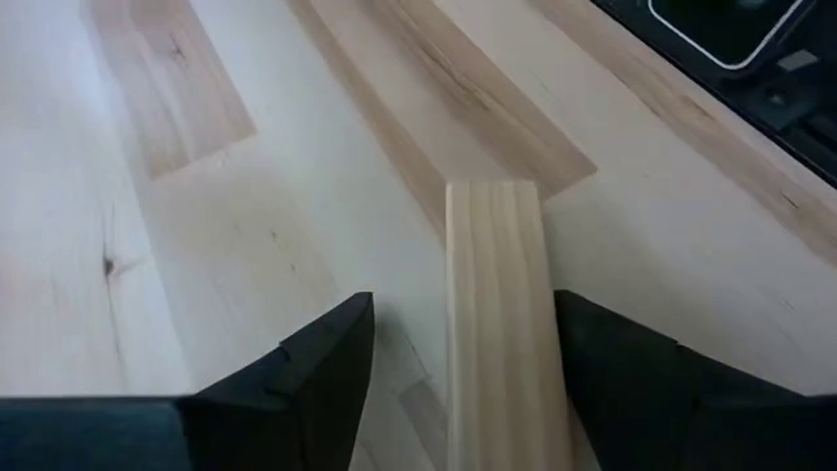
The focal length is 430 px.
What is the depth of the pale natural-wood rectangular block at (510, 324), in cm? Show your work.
True span ≈ 2.4 cm
Edges: (448, 325), (556, 324)
Span in the image = sqrt((556 - 448)^2 + (325 - 324)^2) = 108 px
Depth = focal length * true span / span in the image = 430 * 2.4 / 108 = 9.6 cm
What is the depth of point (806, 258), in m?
0.116
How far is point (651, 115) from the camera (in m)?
0.141
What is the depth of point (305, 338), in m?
0.078
